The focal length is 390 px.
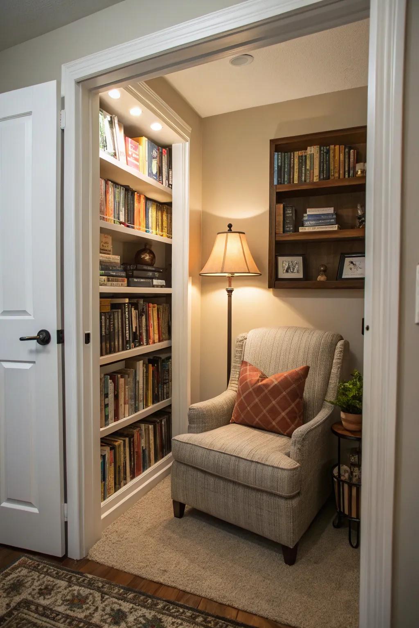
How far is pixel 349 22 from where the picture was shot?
132 centimetres

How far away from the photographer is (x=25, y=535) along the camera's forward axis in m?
1.86

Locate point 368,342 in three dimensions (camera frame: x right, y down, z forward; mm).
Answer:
(471, 84, 1164)

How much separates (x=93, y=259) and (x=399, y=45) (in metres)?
1.41

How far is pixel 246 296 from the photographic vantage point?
118 inches

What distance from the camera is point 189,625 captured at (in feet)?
4.77

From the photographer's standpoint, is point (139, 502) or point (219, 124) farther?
point (219, 124)

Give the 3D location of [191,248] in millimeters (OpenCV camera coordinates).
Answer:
(-134, -495, 2971)

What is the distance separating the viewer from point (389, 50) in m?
1.11

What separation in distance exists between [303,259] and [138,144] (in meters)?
1.32

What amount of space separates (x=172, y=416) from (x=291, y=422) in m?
0.95

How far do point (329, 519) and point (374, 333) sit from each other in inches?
60.4

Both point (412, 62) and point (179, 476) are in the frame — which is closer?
point (412, 62)

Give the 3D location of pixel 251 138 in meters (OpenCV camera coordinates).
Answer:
(0.31, -1.32, 2.96)

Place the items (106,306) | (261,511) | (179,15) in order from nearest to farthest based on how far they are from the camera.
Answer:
(179,15) → (261,511) → (106,306)

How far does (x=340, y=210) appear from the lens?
8.89 feet

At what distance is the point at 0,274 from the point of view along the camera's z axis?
6.10ft

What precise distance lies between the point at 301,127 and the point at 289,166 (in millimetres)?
342

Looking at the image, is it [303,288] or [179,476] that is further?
[303,288]

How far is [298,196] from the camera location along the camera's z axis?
281 cm

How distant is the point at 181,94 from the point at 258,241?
116 centimetres

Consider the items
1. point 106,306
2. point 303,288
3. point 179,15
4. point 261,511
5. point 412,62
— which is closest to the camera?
point 412,62

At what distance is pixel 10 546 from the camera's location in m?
1.90
